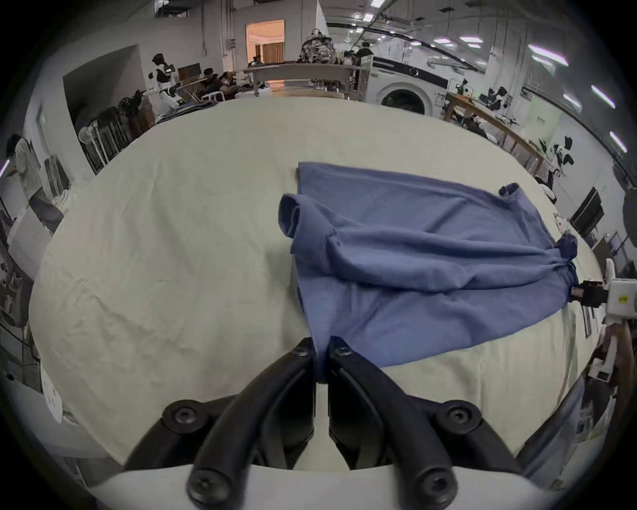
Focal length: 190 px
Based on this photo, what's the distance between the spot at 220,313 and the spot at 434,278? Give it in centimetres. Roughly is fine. 22 cm.
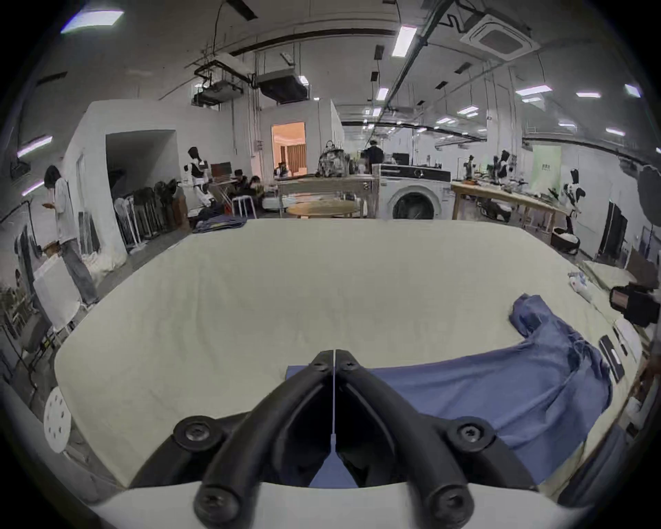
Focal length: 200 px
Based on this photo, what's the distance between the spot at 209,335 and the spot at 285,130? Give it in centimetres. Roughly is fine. 681 cm.
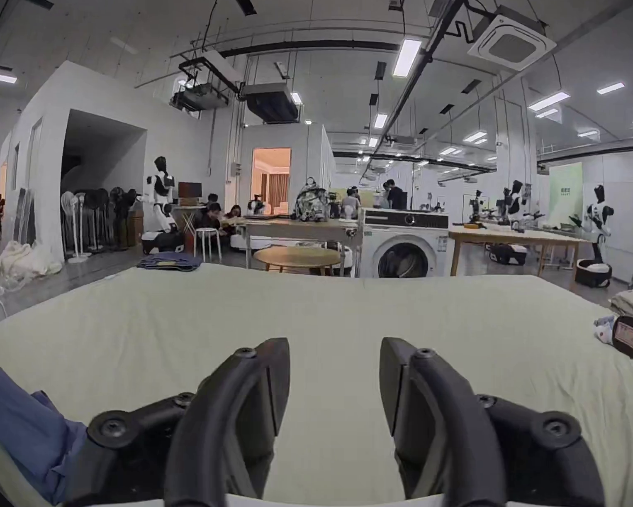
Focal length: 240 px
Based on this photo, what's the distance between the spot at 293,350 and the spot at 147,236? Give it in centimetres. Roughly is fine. 371 cm.
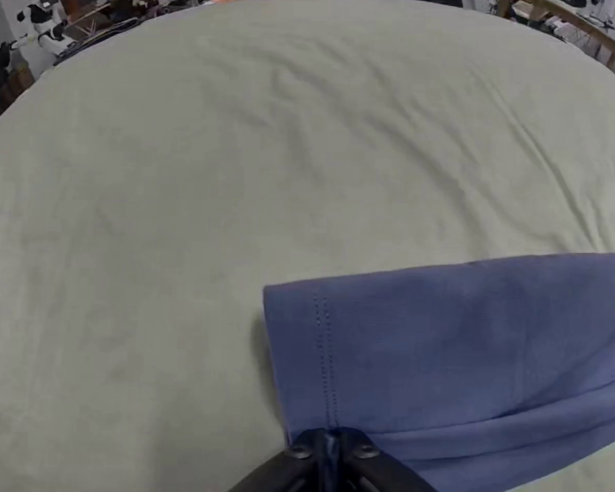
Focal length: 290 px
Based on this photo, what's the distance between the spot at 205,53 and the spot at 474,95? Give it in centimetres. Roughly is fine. 32 cm.
